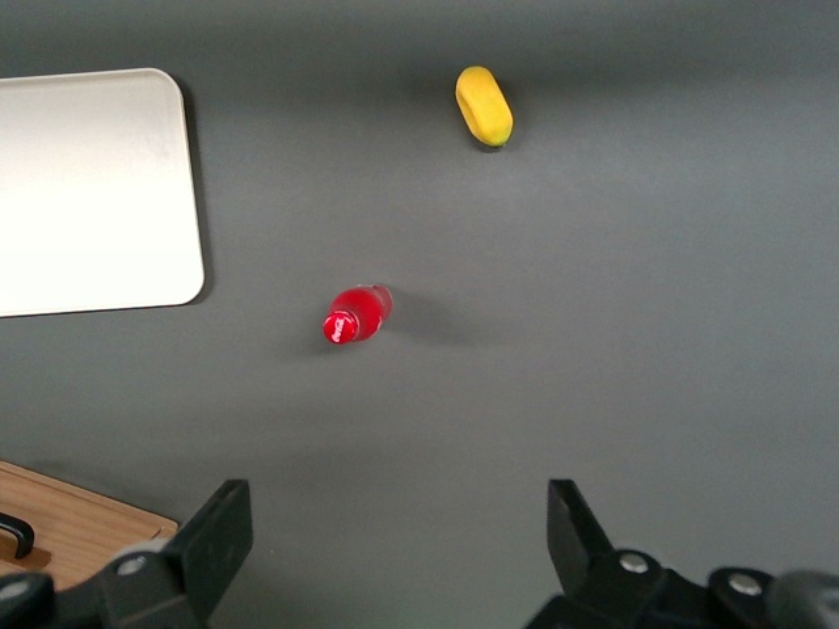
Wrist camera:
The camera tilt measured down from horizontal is 82°.
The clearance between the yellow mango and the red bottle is 18.8cm.
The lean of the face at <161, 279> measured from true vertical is 89°.
